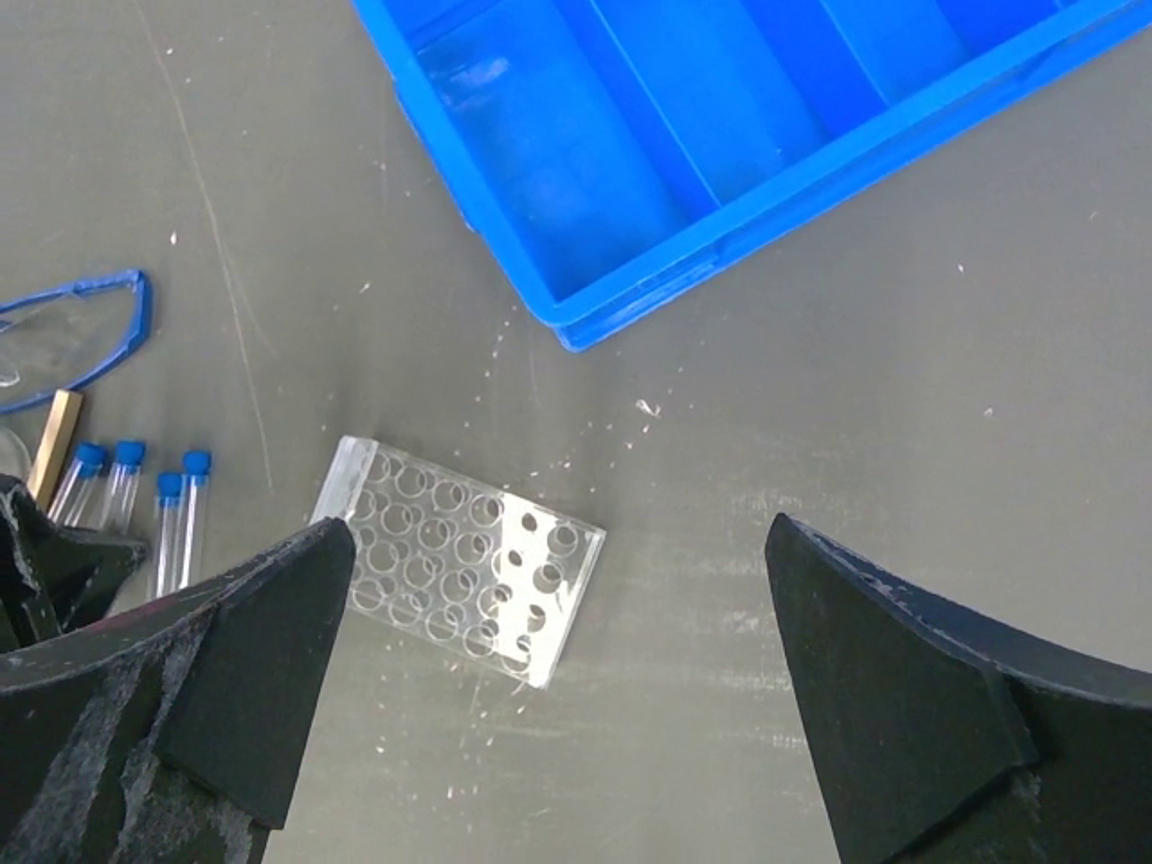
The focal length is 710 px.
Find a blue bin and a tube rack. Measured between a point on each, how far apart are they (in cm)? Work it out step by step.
Blue bin: at (720, 126), depth: about 35.9 cm
Tube rack: at (459, 566), depth: about 35.9 cm
Difference in the image plane: about 26.1 cm
Depth difference = 35.9 - 35.9 = 0.0 cm
Distance = sqrt(difference in the image plane^2 + depth difference^2) = sqrt(26.1^2 + 0.0^2) = 26.1 cm
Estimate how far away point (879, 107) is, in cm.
30.0
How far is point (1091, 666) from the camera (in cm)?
7.7
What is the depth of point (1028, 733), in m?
0.07
